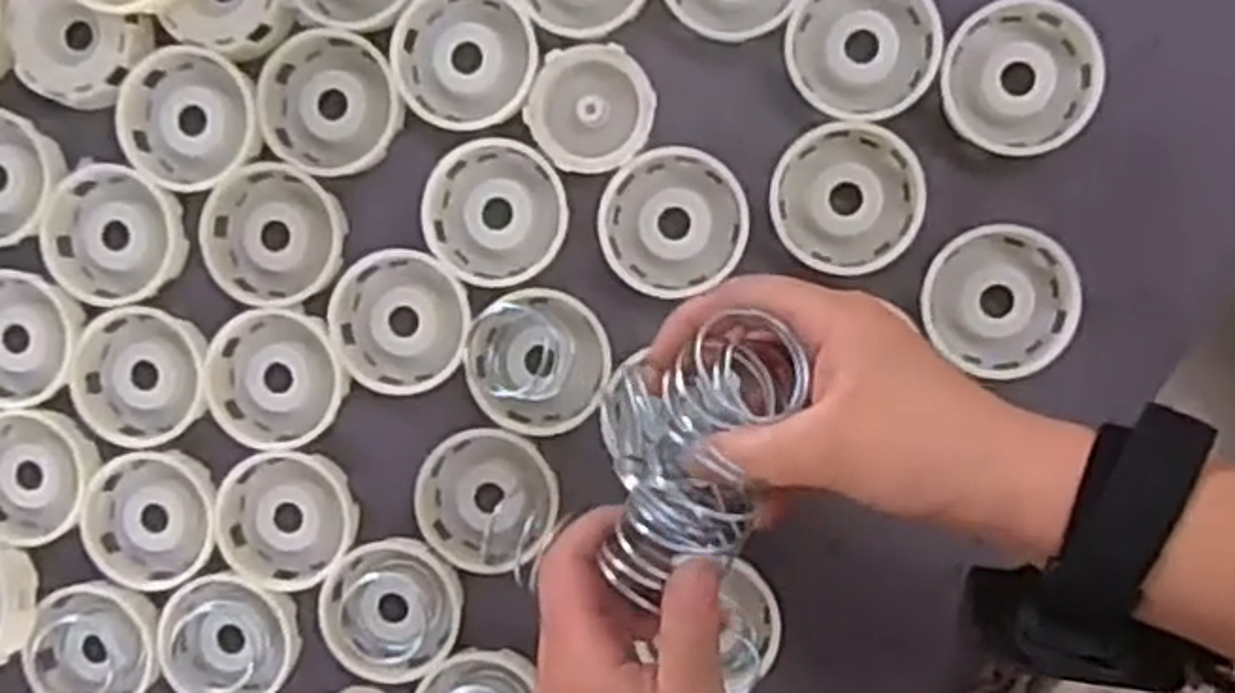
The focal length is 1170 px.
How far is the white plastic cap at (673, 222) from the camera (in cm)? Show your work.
Opposite edges: (673, 145), (673, 300)
Actual size ≈ 6.6 cm
Size in pixels = 300 - 145 = 155 px
Depth = focal length * actual size / size in pixels = 1170 * 6.6 / 155 = 49.8 cm
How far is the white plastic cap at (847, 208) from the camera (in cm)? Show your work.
Opposite edges: (768, 199), (927, 199)
Actual size ≈ 6.7 cm
Size in pixels = 927 - 768 = 159 px
Depth = focal length * actual size / size in pixels = 1170 * 6.7 / 159 = 49.3 cm
